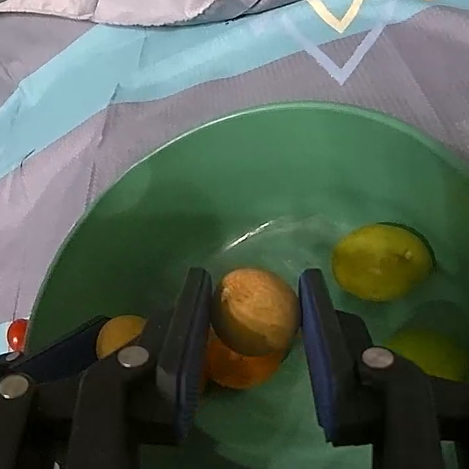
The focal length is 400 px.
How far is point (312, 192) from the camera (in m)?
0.202
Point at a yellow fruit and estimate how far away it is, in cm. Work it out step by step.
Location: (380, 263)
Edge pixels: (345, 291), (412, 233)
Apparent size = √((412 − 345)² + (291 − 233)²) = 89 px
Real size ≈ 3.9 cm
Distance = focal length × real size / apparent size = 400 × 3.9 / 89 = 17.5 cm
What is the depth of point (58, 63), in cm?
51.4
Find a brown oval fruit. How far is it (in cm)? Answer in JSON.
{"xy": [257, 321], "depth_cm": 11.3}
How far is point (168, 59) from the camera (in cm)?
36.7
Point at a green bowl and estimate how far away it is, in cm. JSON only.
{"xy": [289, 109], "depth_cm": 17.5}
